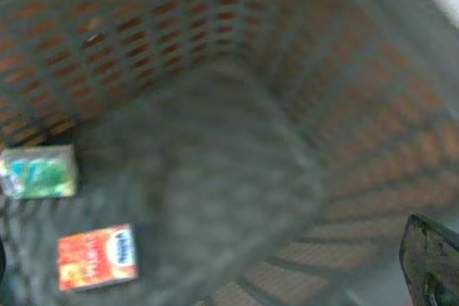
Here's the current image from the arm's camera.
The remaining forward travel before the fingers are even with the gray basket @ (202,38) is 377 mm.
